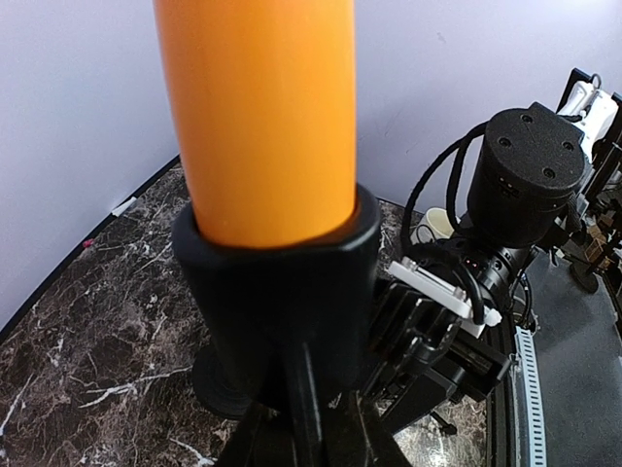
Query: Find the real distance, not the image one, between the spot at pixel (x=497, y=233) and the spot at pixel (x=495, y=377). Report lengths in centimeters. Answer in JSON.
Result: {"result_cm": 8.0}
Query: From this vantage point, how far off is the spot at pixel (x=76, y=28), in centimeters? Answer in JSON.
Result: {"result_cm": 33.6}
Query: What's the range from the camera to the spot at pixel (x=420, y=305), in centimeters? Answer in JSON.
Result: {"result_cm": 10.1}
Query: When you look at this photo, can you tell me which of the two, the spot at pixel (x=91, y=199) or the spot at pixel (x=495, y=377), is positioned farther away from the camera that took it? Answer in JSON.
Result: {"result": "spot at pixel (x=91, y=199)"}
Query: For the spot at pixel (x=553, y=212) and the spot at pixel (x=277, y=432), whose distance to the camera is larger? Answer in JSON.
Result: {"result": "spot at pixel (x=553, y=212)"}
